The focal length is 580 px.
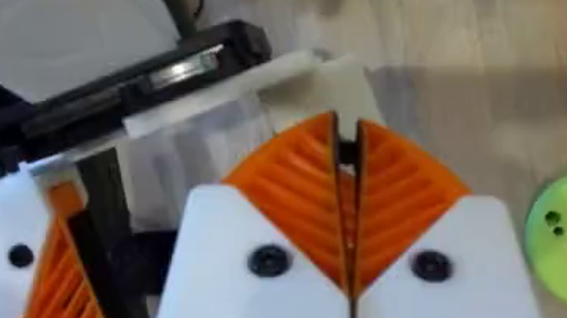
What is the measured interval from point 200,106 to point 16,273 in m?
0.105

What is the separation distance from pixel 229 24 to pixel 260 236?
0.276 ft

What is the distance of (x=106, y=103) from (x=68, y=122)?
17 millimetres

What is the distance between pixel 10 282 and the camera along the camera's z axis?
0.798 ft

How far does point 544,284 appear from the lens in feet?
1.202

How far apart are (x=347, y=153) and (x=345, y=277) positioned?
55 millimetres

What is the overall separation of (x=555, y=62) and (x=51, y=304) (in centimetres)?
30.9

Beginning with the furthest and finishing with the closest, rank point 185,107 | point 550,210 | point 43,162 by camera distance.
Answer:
1. point 550,210
2. point 43,162
3. point 185,107

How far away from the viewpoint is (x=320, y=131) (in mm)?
180

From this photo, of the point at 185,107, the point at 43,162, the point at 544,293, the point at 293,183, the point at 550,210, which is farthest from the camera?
the point at 544,293

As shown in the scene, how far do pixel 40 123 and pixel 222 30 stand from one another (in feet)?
0.248

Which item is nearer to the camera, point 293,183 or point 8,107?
point 293,183

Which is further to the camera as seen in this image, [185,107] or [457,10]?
[457,10]

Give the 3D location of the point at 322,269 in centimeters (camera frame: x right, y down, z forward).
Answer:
(0.9, 2.6, 13.7)

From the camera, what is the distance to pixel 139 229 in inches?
17.34

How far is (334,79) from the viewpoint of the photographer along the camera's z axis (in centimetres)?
21.0

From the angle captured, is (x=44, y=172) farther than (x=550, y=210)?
No

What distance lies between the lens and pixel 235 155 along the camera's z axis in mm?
413

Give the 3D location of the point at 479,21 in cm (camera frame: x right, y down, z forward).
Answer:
(12.7, -8.9, 35.7)

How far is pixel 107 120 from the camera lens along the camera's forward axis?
221 mm

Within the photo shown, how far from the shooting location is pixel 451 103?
37.0 cm

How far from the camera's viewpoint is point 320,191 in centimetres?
16.5

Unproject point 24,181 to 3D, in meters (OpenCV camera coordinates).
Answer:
(-0.100, 0.008, 0.237)
